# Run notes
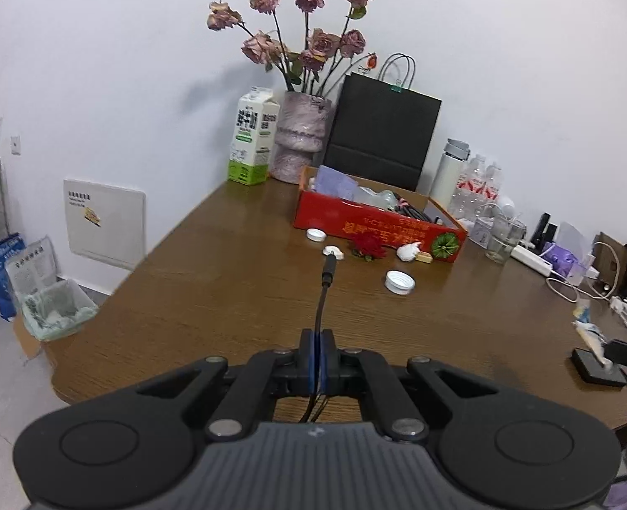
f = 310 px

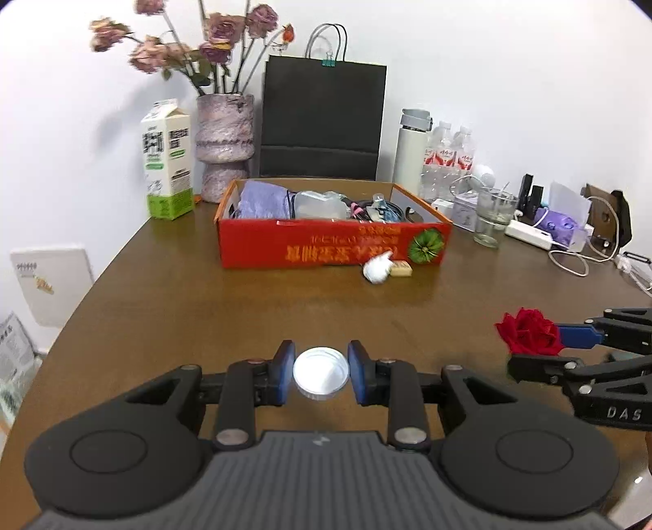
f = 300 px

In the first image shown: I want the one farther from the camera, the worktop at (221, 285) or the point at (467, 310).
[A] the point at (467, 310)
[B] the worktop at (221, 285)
A

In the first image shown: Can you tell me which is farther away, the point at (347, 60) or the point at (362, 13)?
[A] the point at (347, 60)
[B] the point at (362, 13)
A

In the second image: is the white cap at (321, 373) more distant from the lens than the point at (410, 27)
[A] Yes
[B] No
B

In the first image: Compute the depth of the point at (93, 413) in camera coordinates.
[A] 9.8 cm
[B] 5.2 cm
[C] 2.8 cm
B

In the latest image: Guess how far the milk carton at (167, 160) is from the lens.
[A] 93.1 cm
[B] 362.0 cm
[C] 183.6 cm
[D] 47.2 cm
D

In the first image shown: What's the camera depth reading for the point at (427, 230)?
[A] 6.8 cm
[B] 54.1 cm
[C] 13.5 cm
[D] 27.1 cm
B

